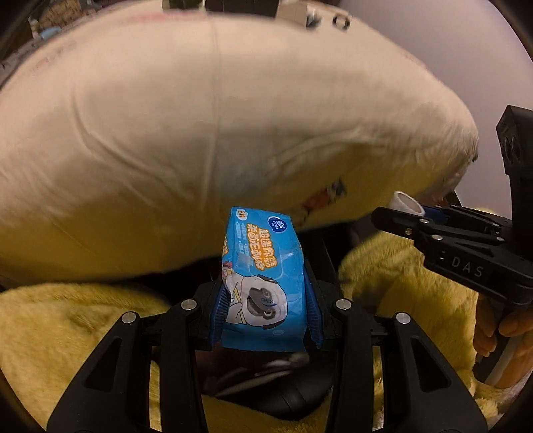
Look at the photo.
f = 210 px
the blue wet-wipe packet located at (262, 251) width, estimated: 40mm.
